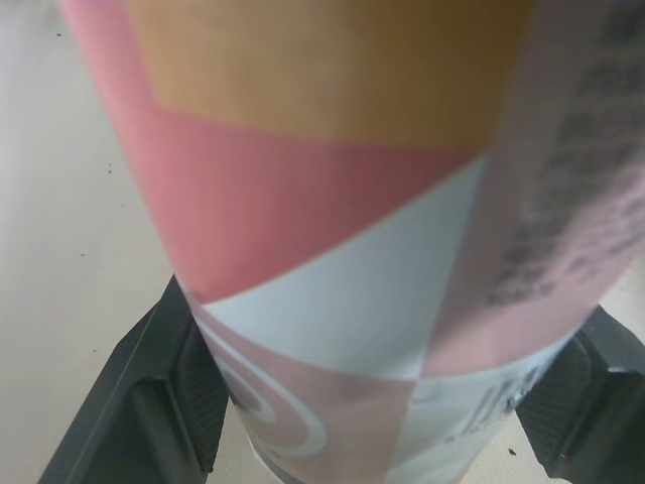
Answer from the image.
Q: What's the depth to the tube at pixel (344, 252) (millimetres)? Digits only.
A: 46
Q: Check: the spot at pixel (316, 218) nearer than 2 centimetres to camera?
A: no
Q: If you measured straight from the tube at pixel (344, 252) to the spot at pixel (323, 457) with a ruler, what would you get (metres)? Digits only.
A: 0.040
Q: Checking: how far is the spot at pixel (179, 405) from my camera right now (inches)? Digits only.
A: 2.4
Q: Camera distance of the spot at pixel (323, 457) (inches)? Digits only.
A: 2.6
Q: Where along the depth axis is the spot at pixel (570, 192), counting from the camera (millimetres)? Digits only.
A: 42
